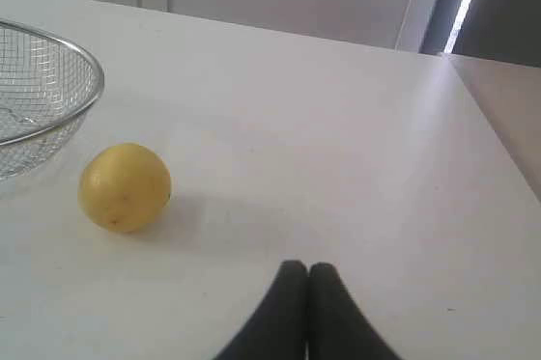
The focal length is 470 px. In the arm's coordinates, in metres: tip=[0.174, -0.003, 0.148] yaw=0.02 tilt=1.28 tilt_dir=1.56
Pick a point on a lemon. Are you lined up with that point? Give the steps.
Lemon: pixel (126, 184)
Spot straight below the gripper: below the picture
Gap right in the picture ~ -0.104 m
Gap up in the picture ~ 0.167 m
Picture right, in the arm's axes = (cos(yaw), sin(yaw)) = (cos(0.02), sin(0.02)) = (1.000, 0.020)
Picture up, in the arm's axes = (-sin(yaw), cos(yaw)) = (-0.020, 1.000)
Move = gap right * picture right + gap up * picture up = -0.104 * (1.000, 0.020) + 0.167 * (-0.020, 1.000) = (-0.107, 0.165) m
New position = tip + move = (0.174, -0.003) + (-0.107, 0.165) = (0.067, 0.162) m
Distance to move = sqrt((-0.107)**2 + 0.165**2) = 0.197 m
Lined up (within 0.02 m)? 0.197 >= 0.02, so no
